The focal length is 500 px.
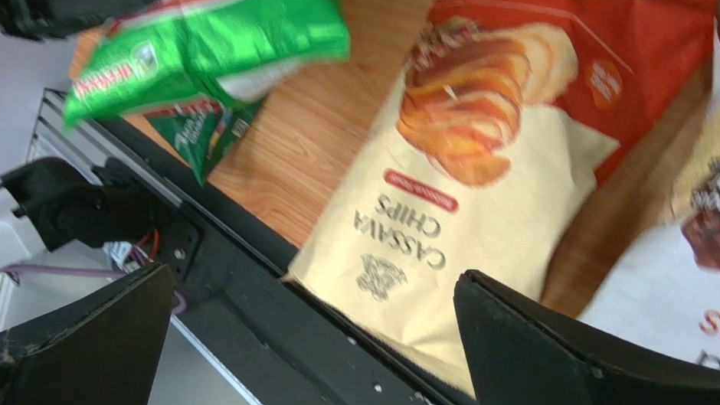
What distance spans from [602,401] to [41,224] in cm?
48.8

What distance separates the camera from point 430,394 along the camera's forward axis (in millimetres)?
394

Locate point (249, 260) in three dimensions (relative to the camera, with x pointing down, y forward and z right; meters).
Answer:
(0.059, 0.488, -0.112)

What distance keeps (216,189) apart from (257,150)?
2.83 inches

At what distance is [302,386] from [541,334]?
1.290ft

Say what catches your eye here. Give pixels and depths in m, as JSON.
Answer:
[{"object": "cream-orange bag", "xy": [474, 176], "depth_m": 0.294}]

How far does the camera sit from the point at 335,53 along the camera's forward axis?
25.8cm

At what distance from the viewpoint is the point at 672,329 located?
230 millimetres

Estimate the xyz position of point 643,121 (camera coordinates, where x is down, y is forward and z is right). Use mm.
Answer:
(-45, 292, 157)

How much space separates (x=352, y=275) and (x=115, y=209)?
30.6cm

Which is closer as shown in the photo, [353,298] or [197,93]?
[197,93]

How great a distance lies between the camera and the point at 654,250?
9.43 inches

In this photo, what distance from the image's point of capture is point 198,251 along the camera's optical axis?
526 mm

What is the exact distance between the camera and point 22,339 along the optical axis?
83 mm

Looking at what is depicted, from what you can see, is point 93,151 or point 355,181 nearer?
point 355,181

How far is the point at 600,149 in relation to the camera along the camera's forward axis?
283mm

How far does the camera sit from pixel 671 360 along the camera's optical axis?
0.09 meters
